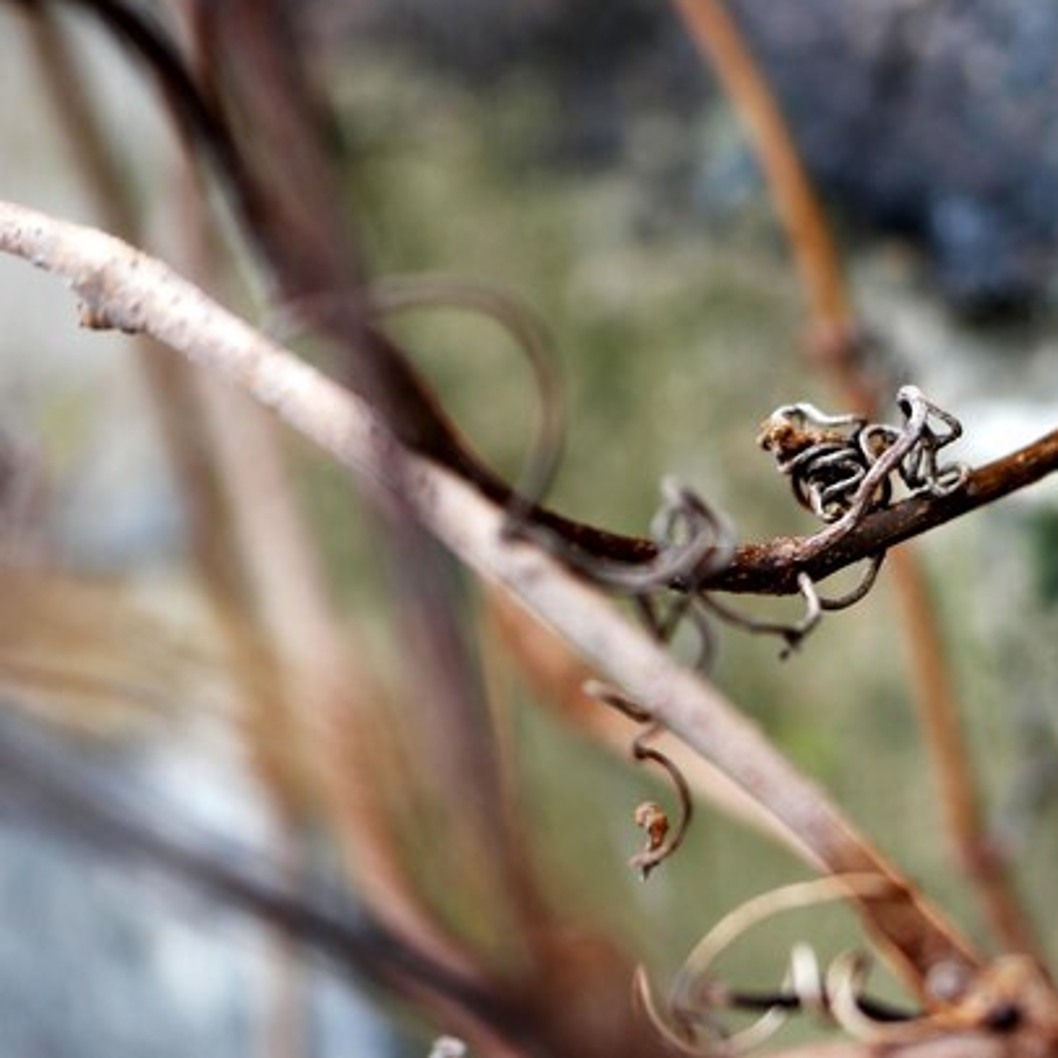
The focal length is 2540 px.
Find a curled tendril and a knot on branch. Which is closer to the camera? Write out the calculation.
Curled tendril: at (472, 303), depth ≈ 23.0 cm
Knot on branch: at (863, 454), depth ≈ 16.8 cm
Depths: 16.8 < 23.0
Closer: knot on branch
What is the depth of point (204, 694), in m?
0.296
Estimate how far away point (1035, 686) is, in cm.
24.5
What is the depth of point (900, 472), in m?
0.166
